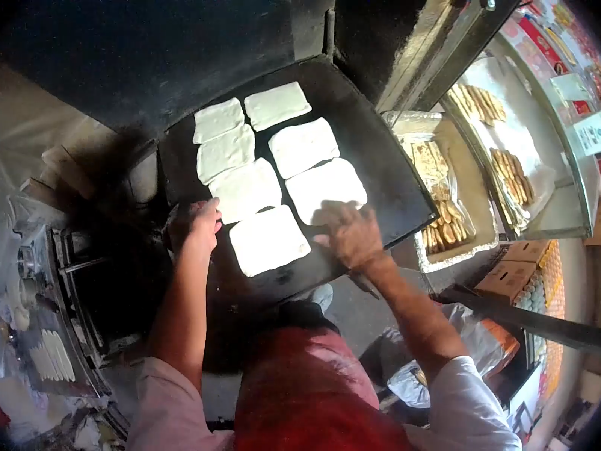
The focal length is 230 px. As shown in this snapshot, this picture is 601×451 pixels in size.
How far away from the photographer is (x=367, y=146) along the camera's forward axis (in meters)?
0.532

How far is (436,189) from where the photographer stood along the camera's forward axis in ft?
2.952

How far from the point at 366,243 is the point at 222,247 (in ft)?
1.049

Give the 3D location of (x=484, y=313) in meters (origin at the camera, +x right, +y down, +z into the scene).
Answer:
(0.864, 0.404, 0.758)

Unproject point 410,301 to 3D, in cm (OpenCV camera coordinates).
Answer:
(16.7, 11.5, 30.9)

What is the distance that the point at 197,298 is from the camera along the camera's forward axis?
319mm

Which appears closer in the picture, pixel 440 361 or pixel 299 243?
pixel 440 361

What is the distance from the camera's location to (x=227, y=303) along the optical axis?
1.669 ft

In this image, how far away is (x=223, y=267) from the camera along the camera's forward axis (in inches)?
20.24

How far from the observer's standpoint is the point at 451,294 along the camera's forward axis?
1117 millimetres

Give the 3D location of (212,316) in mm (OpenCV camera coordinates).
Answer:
(-212, 221, 503)

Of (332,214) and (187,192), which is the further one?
(187,192)

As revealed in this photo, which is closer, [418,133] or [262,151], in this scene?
[262,151]

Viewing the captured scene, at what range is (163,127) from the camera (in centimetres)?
57.7

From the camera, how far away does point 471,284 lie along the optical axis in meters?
1.083

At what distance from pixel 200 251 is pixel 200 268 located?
3.0 centimetres

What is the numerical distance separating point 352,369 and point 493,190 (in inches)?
31.24

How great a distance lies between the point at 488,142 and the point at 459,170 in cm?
23.8

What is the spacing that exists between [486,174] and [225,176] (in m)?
0.883

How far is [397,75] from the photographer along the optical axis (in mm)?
492

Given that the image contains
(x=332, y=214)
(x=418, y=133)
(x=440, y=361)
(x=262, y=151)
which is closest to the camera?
(x=440, y=361)

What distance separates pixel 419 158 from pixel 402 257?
3.722ft

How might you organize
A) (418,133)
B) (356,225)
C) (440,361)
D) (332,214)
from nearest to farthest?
(440,361), (356,225), (332,214), (418,133)
